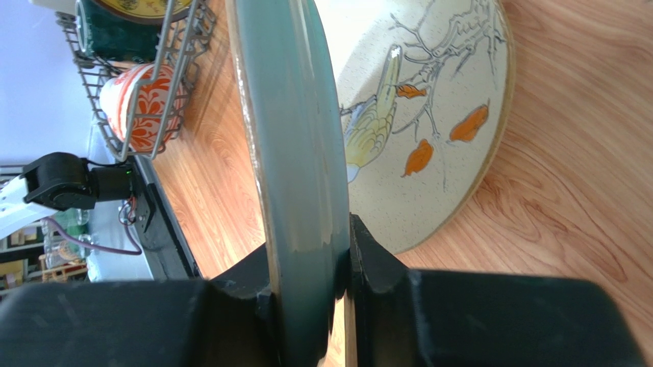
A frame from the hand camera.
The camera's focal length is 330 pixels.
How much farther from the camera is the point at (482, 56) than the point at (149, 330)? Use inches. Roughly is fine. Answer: 6 inches
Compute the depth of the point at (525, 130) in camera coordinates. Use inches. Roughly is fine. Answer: 7 inches
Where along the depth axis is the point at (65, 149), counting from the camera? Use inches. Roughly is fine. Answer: 33 inches
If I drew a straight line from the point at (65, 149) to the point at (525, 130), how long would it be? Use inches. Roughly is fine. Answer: 40 inches
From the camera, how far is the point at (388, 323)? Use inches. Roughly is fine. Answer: 2 inches
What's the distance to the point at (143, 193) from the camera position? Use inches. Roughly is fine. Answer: 23 inches
